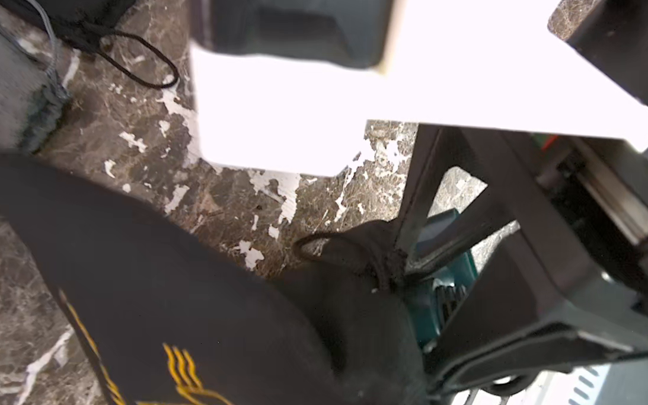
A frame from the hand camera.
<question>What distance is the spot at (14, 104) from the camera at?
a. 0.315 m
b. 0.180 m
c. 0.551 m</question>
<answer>a</answer>
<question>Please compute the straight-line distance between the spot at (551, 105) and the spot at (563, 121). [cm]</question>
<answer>0.4 cm</answer>
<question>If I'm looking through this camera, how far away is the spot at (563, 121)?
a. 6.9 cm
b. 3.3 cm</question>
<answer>a</answer>
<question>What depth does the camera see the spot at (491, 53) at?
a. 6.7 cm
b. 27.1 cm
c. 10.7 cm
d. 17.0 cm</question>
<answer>a</answer>
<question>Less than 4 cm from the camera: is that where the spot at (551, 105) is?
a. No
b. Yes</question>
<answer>a</answer>
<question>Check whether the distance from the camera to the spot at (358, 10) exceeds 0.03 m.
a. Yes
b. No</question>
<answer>a</answer>
